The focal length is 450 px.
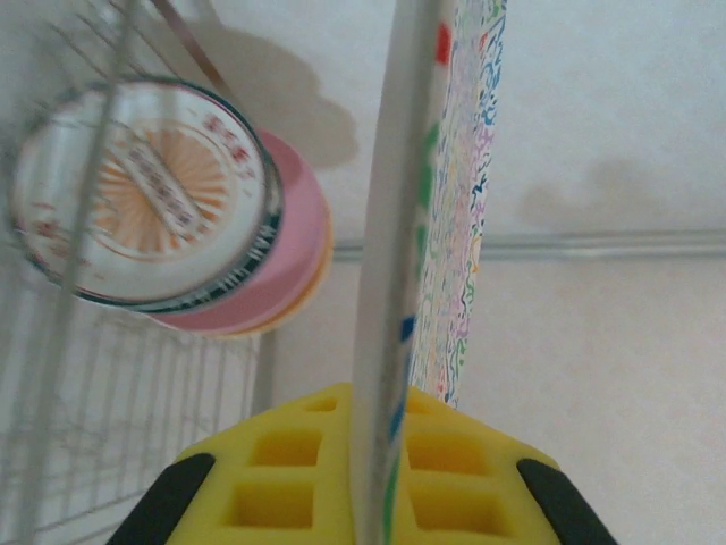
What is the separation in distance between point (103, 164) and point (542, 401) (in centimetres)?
69.0

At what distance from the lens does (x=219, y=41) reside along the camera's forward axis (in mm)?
429

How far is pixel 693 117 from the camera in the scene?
47.8 centimetres

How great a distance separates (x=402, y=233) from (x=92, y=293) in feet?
1.004

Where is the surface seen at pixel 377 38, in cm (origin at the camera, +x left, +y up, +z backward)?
(-1.5, 21.7, -41.3)

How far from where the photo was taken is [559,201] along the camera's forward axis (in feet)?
2.205

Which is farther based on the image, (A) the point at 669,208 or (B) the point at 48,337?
(A) the point at 669,208

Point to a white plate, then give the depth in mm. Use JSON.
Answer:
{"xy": [136, 193], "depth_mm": 329}

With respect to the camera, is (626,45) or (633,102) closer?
(626,45)

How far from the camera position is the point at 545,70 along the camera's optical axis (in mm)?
434

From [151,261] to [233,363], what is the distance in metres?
0.389

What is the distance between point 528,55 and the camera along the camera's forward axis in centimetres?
41.7

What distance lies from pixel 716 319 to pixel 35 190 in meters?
0.918

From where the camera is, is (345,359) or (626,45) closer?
(626,45)

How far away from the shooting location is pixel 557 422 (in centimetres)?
70.4

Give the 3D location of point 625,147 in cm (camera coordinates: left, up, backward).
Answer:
(-32.1, 15.0, -53.5)

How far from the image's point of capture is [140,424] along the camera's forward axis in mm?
461

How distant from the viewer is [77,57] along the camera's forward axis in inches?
15.05
